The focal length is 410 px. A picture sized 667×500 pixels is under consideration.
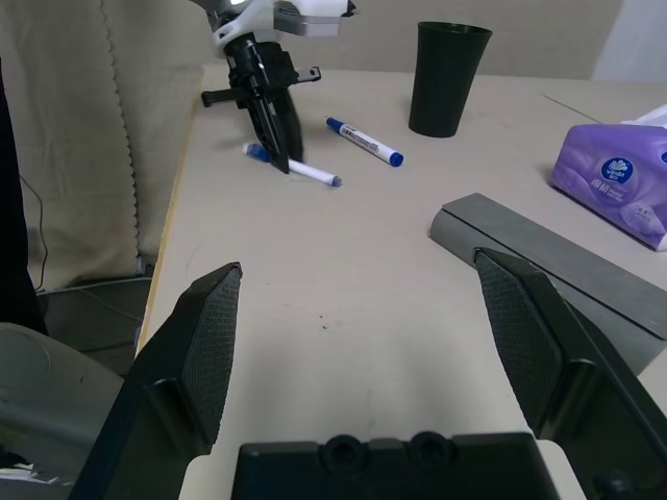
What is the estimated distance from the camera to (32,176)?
1.172m

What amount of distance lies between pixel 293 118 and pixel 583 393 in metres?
0.363

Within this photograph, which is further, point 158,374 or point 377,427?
point 377,427

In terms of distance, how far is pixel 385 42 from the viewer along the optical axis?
106.6cm

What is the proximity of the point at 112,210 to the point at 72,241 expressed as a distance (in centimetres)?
16.6

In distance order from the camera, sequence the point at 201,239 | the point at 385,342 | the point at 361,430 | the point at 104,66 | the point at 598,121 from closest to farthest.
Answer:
the point at 361,430
the point at 385,342
the point at 201,239
the point at 598,121
the point at 104,66

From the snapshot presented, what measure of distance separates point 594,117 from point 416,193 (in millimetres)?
456

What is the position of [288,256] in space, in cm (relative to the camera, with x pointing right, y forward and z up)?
(-2.7, 28.0, -0.5)

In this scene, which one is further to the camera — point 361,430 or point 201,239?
point 201,239

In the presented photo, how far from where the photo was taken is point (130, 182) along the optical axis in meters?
1.298

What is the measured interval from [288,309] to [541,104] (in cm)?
64.1

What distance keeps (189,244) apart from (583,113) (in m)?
0.660

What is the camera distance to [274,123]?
380 mm

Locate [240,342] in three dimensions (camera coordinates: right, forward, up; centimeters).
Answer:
(-4.5, 21.3, -4.8)

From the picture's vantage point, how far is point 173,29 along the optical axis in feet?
3.482

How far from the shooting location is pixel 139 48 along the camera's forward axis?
1.070m

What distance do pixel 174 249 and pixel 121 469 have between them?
22.6 cm

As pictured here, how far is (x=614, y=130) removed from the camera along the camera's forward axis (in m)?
0.356

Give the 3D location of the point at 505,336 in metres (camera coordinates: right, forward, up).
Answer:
(0.046, 0.106, -0.023)

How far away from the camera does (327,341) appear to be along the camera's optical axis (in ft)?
0.718

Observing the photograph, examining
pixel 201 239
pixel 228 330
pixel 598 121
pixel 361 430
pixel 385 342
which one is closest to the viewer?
pixel 228 330

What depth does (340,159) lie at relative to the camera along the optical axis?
0.422 meters

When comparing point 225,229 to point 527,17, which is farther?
point 527,17
